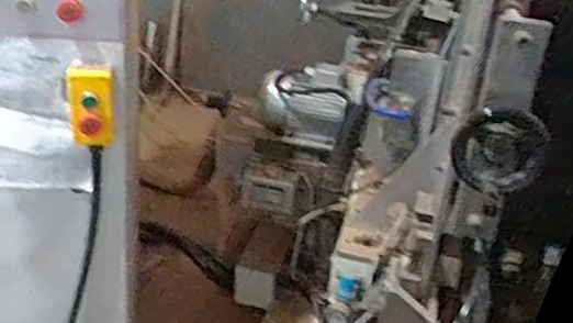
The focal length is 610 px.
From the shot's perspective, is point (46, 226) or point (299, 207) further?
point (299, 207)

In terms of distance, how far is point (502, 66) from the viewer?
635 mm

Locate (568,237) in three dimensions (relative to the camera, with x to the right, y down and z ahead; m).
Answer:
(0.483, 0.131, 1.052)

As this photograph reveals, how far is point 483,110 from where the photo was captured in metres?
0.636

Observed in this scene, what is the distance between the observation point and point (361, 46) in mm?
1405

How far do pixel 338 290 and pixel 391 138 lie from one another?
0.406 meters

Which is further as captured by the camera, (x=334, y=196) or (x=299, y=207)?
(x=299, y=207)

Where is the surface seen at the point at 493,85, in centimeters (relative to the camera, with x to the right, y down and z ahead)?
(21.7, -8.0, 64.4)

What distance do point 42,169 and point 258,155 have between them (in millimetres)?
580

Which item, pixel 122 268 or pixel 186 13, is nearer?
pixel 122 268

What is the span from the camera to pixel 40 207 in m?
1.177

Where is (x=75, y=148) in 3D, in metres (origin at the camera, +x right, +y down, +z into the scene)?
(-0.389, -0.023, 1.130)

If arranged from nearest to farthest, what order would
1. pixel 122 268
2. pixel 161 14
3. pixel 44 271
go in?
pixel 44 271 < pixel 122 268 < pixel 161 14

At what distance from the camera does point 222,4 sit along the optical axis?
276.1 centimetres

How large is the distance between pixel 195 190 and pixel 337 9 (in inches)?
54.65

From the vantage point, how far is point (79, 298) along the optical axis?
56.24 inches

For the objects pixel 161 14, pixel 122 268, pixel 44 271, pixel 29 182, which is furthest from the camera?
pixel 161 14

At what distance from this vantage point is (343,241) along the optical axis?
111.2cm

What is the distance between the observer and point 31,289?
1.314 metres

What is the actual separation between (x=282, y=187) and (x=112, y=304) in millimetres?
505

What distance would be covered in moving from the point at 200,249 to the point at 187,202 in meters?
0.371

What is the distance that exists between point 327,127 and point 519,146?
2.926 feet

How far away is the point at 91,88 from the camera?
1.017m
